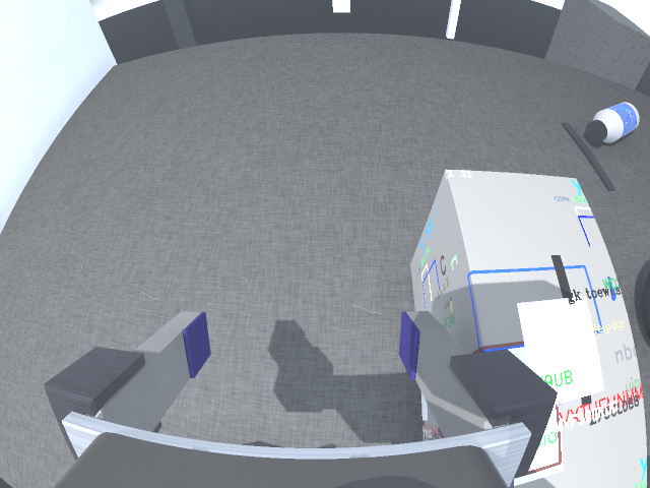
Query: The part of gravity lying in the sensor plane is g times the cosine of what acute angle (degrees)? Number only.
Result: 60
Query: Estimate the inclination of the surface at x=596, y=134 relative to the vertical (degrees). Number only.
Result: 0
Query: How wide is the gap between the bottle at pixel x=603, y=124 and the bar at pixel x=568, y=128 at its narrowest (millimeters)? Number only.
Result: 9
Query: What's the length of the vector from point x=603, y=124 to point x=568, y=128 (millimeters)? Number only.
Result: 54
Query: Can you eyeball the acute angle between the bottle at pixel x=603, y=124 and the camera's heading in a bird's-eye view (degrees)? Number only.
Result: 69
